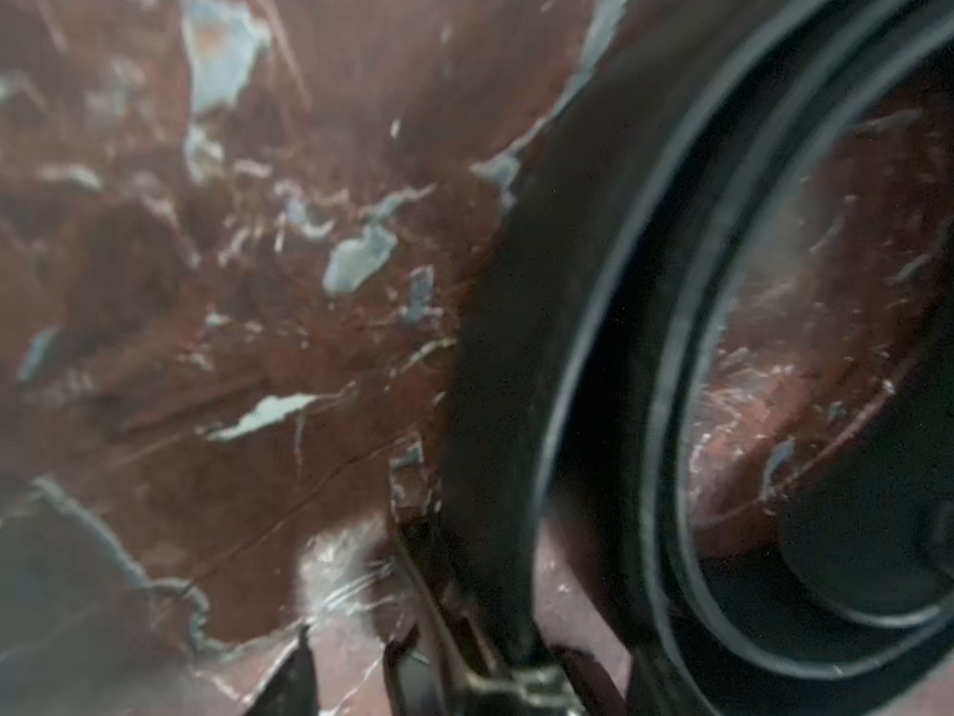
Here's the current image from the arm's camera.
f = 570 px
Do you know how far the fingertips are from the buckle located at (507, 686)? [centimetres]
Approx. 2.4 cm
